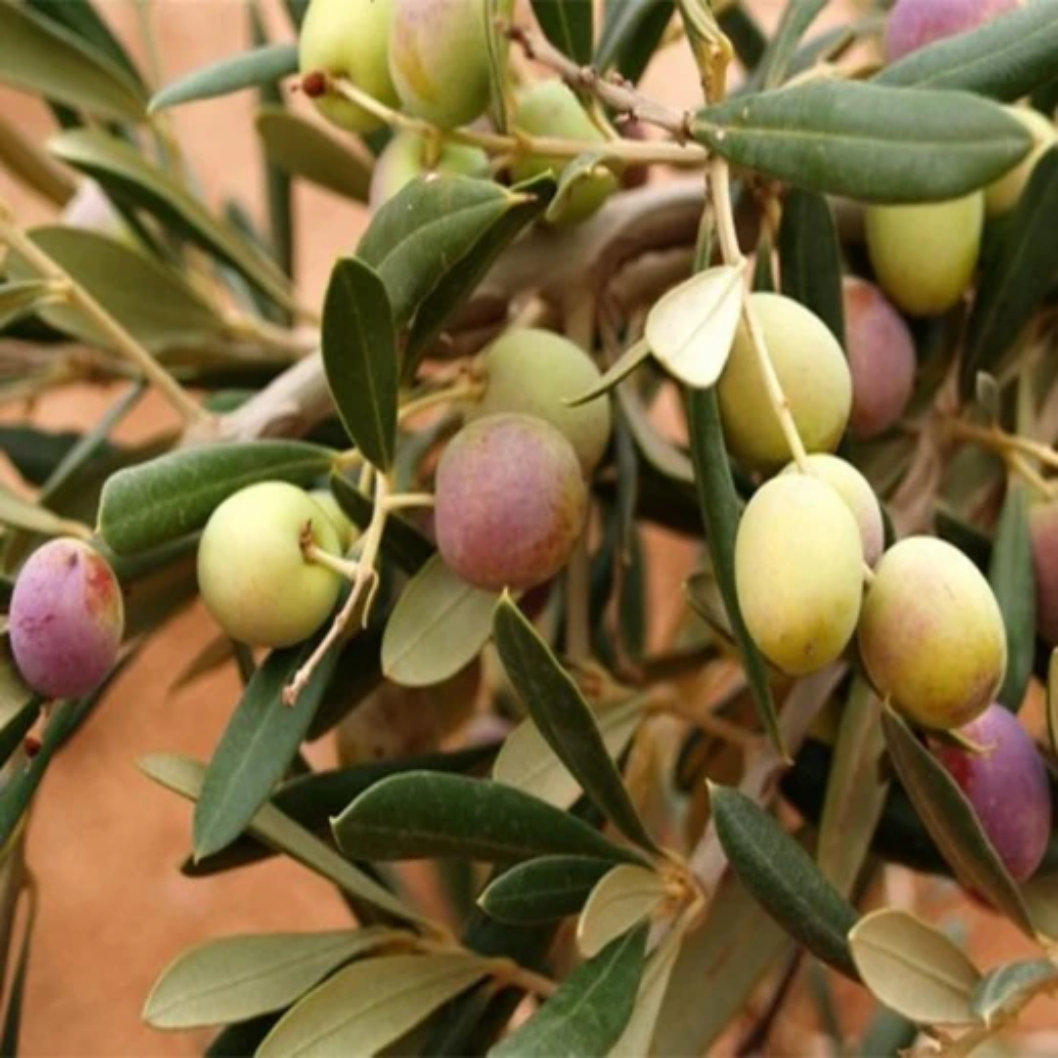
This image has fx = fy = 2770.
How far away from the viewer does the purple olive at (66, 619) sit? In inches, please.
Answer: 14.2
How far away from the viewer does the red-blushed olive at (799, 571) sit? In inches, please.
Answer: 13.0
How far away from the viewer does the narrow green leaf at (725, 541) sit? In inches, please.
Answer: 14.0
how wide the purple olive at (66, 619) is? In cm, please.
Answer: 1.5
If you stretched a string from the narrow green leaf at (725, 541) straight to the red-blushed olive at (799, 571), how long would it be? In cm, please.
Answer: 2.7
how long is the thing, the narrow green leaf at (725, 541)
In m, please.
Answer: 0.048
